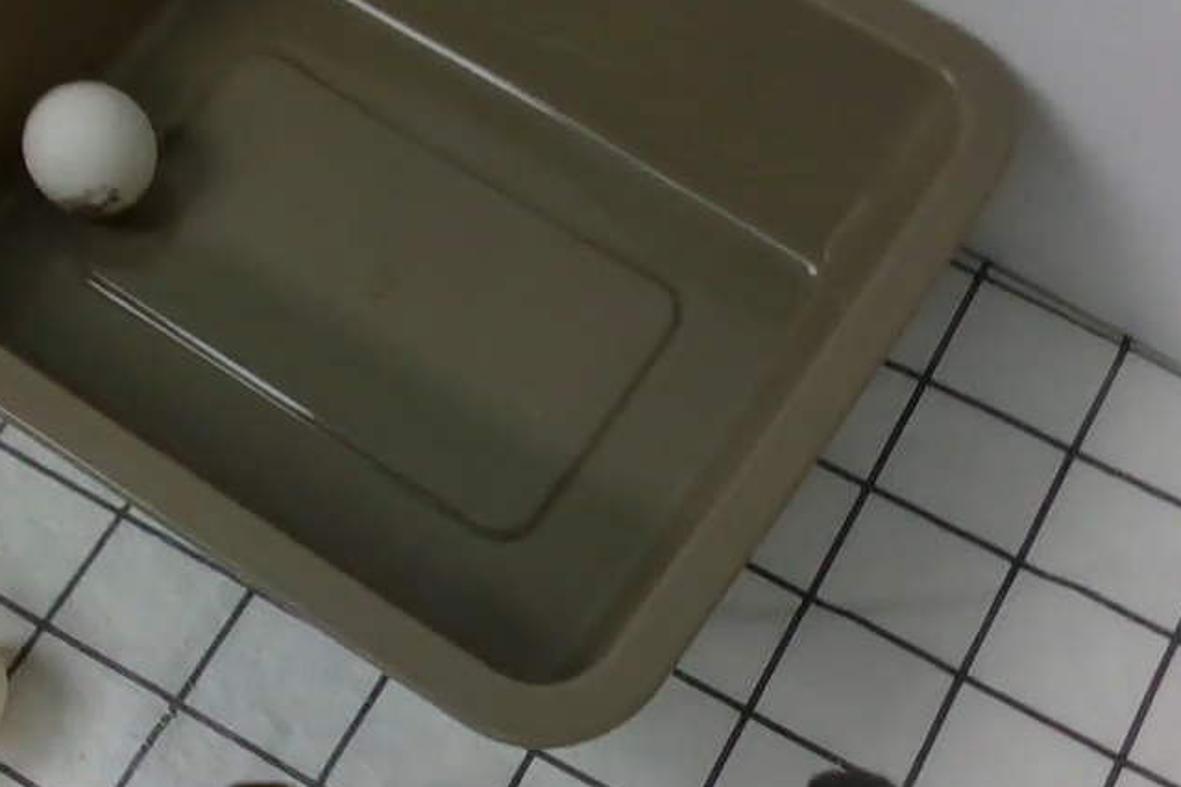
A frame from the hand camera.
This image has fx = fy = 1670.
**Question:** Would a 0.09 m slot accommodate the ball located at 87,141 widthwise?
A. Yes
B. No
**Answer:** A

